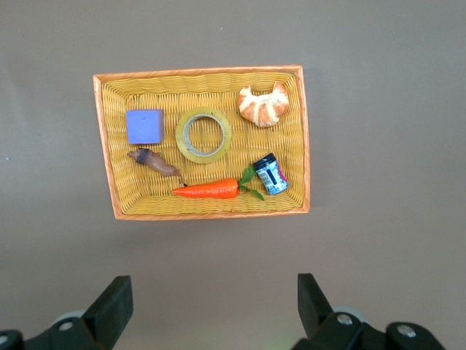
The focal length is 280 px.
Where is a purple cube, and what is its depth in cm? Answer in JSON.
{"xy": [144, 125], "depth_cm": 53.7}
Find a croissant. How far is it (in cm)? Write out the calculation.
Pixel: (263, 105)
Edges: (239, 110), (289, 101)
Size in the image = √((289 − 239)² + (110 − 101)²) = 51 px
Actual size ≈ 9.9 cm
Distance = focal length × actual size ÷ size in the image = 280 × 9.9 ÷ 51 = 54.4 cm
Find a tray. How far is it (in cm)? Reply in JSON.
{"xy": [294, 146], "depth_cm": 57.9}
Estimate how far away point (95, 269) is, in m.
0.648
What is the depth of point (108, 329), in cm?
12.0
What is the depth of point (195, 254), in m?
0.642
